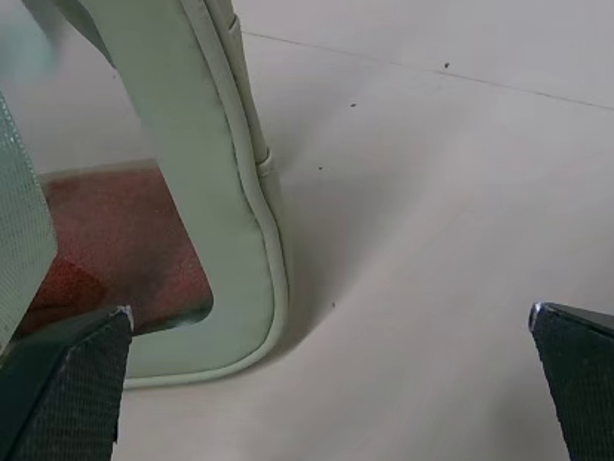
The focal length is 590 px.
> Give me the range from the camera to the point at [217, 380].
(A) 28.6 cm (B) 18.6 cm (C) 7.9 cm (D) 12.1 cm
B
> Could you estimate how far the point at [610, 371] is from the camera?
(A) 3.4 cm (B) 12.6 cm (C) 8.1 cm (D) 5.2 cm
C
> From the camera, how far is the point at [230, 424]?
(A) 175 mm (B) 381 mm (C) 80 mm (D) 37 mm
A
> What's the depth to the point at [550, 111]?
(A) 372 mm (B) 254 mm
B
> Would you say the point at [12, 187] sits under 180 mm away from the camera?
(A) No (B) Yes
B
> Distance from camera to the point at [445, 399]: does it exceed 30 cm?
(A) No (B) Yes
A
